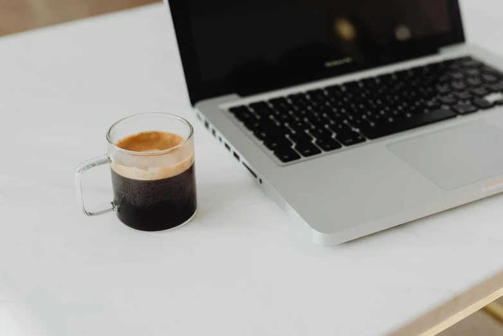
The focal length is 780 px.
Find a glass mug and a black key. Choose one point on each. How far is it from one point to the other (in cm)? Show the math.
Glass mug: pixel (148, 171), depth ≈ 59.1 cm
Black key: pixel (406, 123), depth ≈ 72.4 cm
Offset in the image plane ≈ 22.6 cm
Depth offset = 72.4 − 59.1 = 13.3 cm
Total distance = √(offset in the image plane² + depth offset²) = √(22.6² + 13.3²) = 26.2 cm
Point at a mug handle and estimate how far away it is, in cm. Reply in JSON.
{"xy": [79, 185], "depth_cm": 60.4}
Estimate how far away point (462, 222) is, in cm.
62.4
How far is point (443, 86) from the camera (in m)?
0.795
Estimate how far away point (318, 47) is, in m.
0.811
